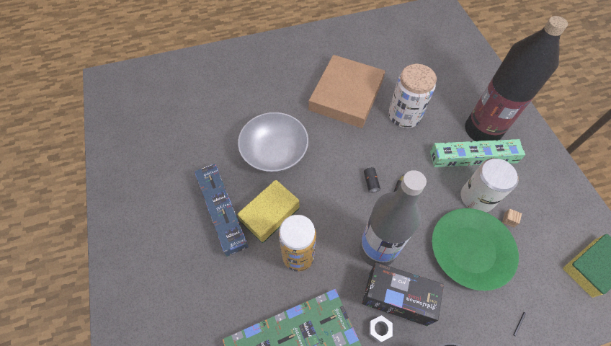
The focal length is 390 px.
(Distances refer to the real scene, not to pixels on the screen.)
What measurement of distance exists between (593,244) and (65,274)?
5.463ft

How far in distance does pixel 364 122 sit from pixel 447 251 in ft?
1.142

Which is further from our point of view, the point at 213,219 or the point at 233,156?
the point at 233,156

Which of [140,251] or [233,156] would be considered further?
[233,156]

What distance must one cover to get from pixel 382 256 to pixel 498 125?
1.311 feet

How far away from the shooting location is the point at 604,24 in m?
2.141

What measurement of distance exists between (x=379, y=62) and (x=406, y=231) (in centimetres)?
57.7

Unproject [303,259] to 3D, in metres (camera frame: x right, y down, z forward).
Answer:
(-0.003, 0.155, 0.690)

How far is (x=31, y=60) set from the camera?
6.597 ft

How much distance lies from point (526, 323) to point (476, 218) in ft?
0.690

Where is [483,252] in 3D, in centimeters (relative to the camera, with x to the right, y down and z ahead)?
(35.7, 15.9, 77.5)

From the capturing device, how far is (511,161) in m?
0.868

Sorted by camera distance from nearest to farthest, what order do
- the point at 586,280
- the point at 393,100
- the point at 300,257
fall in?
the point at 300,257
the point at 586,280
the point at 393,100

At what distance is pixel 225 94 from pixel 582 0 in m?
2.342

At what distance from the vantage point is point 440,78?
3.281ft

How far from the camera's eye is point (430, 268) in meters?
0.764

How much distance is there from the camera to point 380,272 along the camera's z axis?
0.689m

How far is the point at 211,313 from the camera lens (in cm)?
72.3

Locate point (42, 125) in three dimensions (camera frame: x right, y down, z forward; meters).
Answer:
(-1.230, -0.224, 1.814)

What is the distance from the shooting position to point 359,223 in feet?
2.655

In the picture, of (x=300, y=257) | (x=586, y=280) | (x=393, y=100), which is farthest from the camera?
(x=393, y=100)

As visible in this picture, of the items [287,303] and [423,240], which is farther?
[423,240]

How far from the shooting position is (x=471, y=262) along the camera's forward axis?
766 mm
